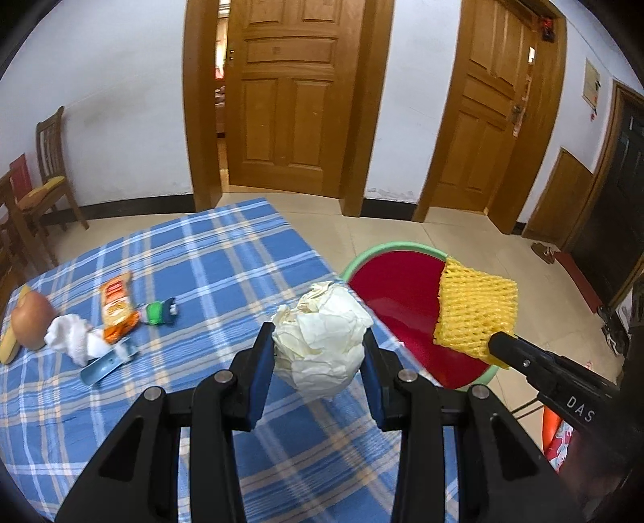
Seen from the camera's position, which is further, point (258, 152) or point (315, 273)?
point (258, 152)

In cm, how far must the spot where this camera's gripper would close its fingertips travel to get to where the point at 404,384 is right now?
6.6

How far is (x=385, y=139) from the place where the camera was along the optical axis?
3.696ft

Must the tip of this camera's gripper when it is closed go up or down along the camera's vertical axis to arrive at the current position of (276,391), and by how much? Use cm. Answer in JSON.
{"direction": "down", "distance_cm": 6.8}

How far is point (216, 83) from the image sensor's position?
1069mm

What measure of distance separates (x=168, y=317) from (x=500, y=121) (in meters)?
2.092

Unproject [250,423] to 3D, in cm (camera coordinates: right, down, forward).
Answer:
(-2.1, 4.8, 6.3)

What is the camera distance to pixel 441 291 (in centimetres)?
17.9

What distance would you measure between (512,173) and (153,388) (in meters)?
2.175

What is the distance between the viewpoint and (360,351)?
3.82 inches

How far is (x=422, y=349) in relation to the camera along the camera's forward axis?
474 mm

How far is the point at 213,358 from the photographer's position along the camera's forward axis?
7.76 inches

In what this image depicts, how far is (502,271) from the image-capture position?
1226mm

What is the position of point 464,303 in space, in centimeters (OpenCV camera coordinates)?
(11.2, 2.9, 16.7)

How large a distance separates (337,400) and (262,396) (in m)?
0.126

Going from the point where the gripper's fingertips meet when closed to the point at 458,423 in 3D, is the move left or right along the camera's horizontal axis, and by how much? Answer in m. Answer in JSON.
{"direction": "right", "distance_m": 0.046}

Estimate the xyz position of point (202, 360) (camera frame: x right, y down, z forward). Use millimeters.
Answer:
(-105, 85, 194)

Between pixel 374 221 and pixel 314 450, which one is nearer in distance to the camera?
pixel 314 450

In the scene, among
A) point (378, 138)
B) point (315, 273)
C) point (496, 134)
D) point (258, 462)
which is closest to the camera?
point (258, 462)

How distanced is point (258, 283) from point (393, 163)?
1213 millimetres

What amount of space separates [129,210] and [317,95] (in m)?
1.395

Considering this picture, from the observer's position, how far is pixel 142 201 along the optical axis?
1.243 meters

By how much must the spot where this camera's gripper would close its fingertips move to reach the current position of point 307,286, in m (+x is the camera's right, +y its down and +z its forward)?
(-0.013, -0.013, 0.143)

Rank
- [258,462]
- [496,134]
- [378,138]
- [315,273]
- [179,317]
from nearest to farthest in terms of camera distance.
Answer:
[258,462] → [179,317] → [315,273] → [378,138] → [496,134]

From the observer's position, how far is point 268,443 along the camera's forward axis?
0.491 ft

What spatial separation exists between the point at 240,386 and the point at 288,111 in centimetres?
151.9
